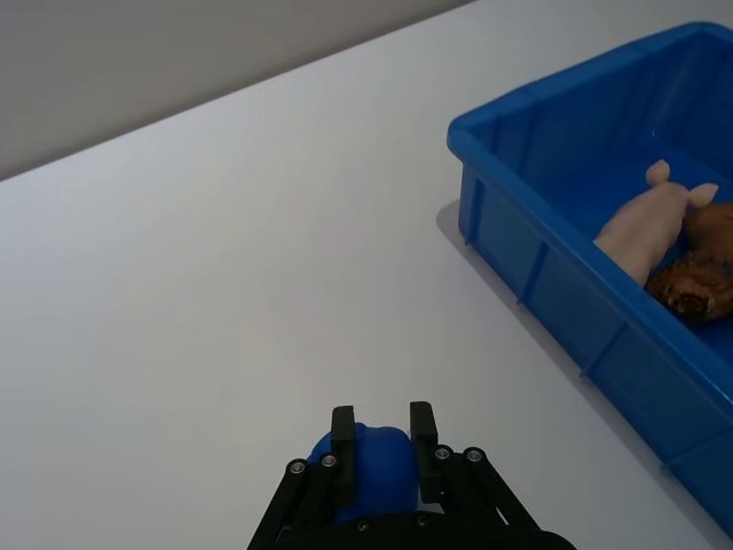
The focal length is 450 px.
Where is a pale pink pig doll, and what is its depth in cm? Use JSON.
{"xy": [637, 237], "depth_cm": 18.9}
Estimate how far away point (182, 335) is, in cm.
23.4
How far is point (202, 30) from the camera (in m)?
0.333
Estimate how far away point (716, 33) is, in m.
0.243
